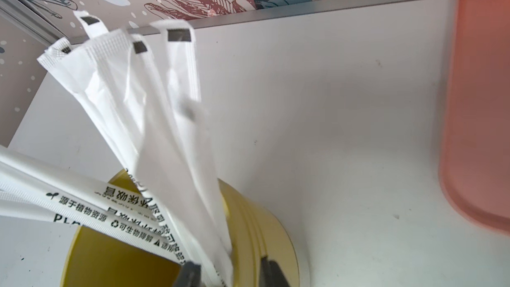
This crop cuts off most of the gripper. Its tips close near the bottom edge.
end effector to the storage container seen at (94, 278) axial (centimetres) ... 5
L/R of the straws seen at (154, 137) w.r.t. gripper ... left
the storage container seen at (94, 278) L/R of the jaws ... left
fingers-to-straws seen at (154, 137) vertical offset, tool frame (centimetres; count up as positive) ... 3
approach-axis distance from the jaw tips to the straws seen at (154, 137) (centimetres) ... 3
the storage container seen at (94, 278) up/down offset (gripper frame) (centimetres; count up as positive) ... -7
